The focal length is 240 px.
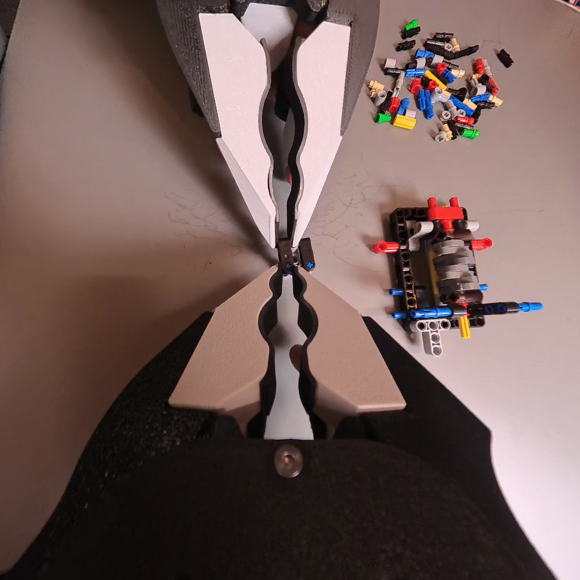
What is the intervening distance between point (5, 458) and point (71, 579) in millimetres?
172

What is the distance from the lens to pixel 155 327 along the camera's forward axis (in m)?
0.158

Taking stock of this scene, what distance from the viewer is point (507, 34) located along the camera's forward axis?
0.750 ft

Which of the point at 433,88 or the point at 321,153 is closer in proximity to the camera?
the point at 321,153

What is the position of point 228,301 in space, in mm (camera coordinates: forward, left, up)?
(102, 26, -5)

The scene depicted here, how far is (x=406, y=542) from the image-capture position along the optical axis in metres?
0.040

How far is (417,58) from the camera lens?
21.0 cm

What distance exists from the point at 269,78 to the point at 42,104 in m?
0.190

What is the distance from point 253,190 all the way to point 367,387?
10.7 centimetres

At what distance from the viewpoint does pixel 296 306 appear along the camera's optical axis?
168mm

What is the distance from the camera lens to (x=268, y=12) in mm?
109

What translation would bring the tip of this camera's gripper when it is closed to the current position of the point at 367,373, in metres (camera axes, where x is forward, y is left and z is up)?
(-0.081, -0.023, -0.039)

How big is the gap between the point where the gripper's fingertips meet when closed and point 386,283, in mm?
75

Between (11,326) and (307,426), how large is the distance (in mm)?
195

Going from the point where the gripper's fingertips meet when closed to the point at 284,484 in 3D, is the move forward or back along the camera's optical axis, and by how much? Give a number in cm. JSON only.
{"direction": "back", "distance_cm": 10.6}

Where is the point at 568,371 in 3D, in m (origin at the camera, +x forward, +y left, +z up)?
(0.176, -0.202, -0.059)

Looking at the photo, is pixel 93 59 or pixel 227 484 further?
pixel 93 59

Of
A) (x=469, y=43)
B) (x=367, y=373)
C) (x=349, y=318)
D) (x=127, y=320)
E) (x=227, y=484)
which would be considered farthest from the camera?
(x=469, y=43)

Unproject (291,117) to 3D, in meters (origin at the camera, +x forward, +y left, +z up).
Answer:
(0.145, -0.001, 0.103)

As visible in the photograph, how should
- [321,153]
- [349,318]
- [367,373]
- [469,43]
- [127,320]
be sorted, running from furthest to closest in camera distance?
[469,43] > [127,320] > [321,153] > [349,318] > [367,373]

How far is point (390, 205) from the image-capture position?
0.188 m

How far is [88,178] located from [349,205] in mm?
188

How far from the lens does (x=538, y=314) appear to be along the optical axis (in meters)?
0.182

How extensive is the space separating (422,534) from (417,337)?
5.81 inches

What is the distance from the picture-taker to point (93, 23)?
19.3 centimetres

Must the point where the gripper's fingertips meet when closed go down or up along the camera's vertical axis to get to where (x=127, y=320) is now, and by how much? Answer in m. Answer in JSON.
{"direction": "down", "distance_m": 0.034}
